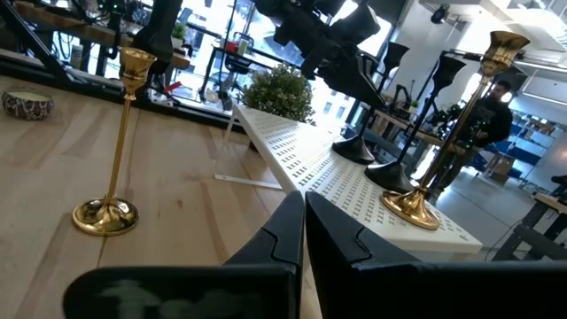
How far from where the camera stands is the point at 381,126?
111.16 inches

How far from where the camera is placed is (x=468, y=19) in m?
3.507

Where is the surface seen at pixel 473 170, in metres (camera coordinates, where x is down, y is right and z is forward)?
(0.133, 2.468, 3.690)

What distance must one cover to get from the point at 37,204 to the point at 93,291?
14.18 inches

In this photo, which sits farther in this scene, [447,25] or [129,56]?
[447,25]

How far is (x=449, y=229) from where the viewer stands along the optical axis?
0.314m

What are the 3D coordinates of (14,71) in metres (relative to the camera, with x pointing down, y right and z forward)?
(-0.169, -0.508, 0.546)

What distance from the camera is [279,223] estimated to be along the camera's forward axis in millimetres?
78

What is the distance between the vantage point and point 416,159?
8.533 feet

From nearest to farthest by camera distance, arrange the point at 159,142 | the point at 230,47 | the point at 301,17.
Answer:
1. the point at 301,17
2. the point at 159,142
3. the point at 230,47

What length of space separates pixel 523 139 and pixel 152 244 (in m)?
4.268

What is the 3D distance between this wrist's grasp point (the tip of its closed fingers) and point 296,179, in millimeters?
170

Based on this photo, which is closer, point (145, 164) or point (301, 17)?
point (301, 17)

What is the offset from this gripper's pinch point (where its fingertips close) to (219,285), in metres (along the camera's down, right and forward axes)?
(-0.004, -0.018, -0.075)

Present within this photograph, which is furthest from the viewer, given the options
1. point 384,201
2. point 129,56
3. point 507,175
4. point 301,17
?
point 507,175

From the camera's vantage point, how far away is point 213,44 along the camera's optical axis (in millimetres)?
3189

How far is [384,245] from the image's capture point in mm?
66

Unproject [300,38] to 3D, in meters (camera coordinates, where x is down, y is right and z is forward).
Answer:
(-0.177, 0.028, 0.420)

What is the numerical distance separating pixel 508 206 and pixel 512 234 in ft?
2.123

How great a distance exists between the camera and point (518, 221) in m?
2.963

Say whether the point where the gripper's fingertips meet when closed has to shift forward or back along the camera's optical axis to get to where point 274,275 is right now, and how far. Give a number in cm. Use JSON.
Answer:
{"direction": "back", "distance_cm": 7.4}

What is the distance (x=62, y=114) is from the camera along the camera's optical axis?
49.5cm

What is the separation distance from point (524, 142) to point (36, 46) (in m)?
4.337

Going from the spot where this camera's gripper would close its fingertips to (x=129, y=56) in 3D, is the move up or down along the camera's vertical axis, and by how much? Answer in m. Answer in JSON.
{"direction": "up", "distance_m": 0.110}

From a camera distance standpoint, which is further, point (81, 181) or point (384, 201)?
point (81, 181)

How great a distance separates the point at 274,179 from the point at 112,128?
0.314 meters

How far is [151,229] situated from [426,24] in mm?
4133
